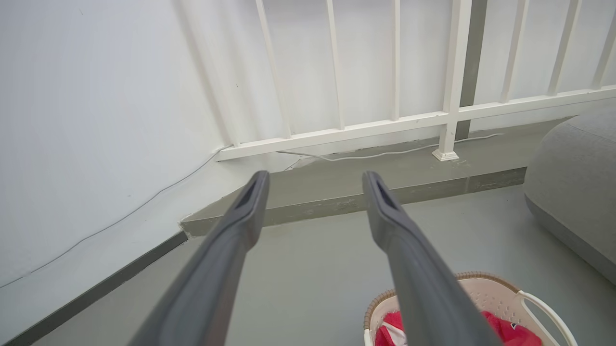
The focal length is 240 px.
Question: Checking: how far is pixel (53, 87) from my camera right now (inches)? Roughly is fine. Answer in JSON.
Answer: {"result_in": 20}

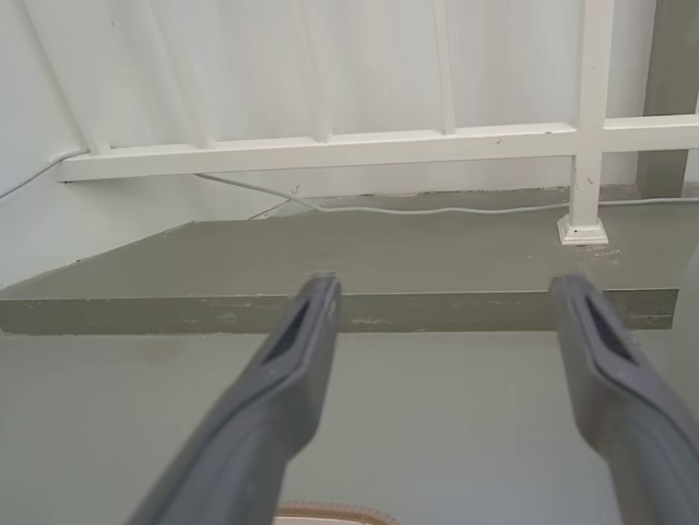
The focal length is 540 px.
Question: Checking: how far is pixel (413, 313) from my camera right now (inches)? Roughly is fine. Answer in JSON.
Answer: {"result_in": 31}

